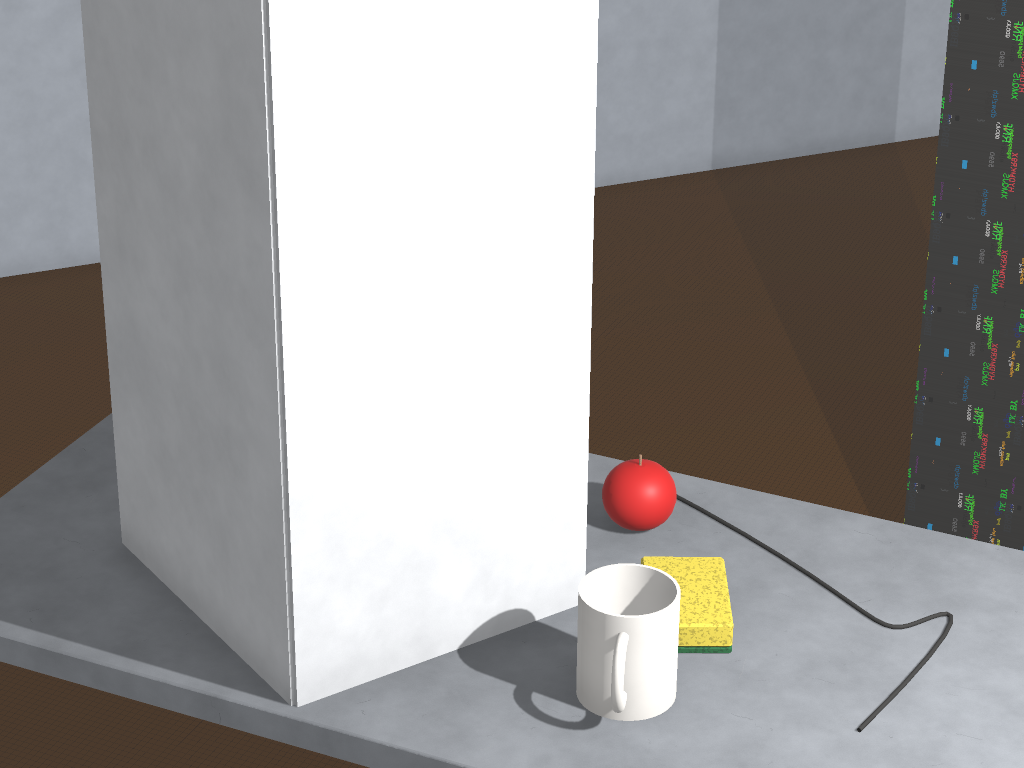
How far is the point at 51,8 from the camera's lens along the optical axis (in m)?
4.599

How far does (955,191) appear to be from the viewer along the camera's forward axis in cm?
351.5

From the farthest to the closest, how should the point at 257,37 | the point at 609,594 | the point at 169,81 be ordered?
the point at 609,594 > the point at 169,81 > the point at 257,37

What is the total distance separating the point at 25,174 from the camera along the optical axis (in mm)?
4720

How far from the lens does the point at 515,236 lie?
6.489 feet

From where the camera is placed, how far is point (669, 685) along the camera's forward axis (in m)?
2.031

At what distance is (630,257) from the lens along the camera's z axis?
16.052 ft

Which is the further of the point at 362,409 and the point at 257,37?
the point at 362,409

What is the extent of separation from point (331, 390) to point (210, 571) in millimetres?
265

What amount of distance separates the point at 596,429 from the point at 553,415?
2178mm

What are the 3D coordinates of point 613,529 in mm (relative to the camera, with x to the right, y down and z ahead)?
(94, 135, 2300)

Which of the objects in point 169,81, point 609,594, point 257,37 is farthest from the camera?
point 609,594

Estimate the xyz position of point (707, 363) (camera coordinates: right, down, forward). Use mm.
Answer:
(354, -37, 4479)

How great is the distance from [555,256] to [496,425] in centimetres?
15.0

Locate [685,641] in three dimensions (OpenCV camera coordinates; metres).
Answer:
(0.148, 0.219, 2.109)

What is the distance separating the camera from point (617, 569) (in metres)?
2.052

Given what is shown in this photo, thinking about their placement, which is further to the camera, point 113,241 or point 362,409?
point 113,241

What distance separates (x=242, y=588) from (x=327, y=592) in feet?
0.303

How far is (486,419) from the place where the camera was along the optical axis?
2036 mm

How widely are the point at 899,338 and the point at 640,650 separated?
266.9 centimetres

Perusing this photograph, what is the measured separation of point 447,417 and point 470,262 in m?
0.134

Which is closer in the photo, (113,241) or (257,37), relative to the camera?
(257,37)

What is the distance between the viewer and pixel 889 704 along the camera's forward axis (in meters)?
2.049
